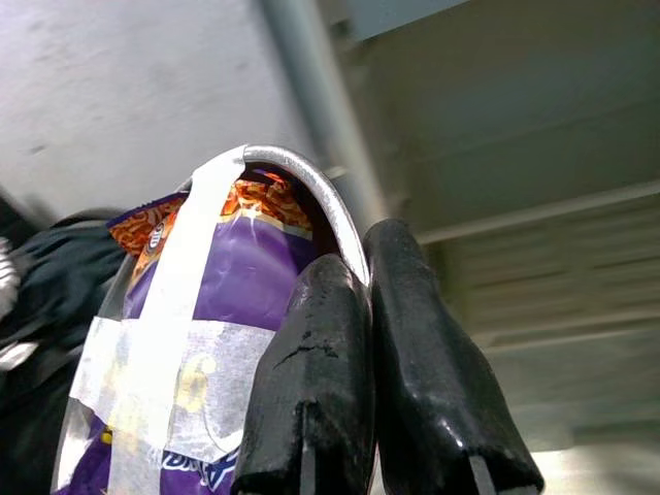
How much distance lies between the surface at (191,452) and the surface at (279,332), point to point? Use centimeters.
Approximately 5.7 centimeters.
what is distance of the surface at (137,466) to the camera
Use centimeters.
Approximately 11.2 centimeters.
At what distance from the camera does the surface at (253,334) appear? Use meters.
Approximately 0.112 meters.
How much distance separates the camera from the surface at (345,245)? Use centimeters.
Approximately 10.4 centimeters.
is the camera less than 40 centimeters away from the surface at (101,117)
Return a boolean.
False
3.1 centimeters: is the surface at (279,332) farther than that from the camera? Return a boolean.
True
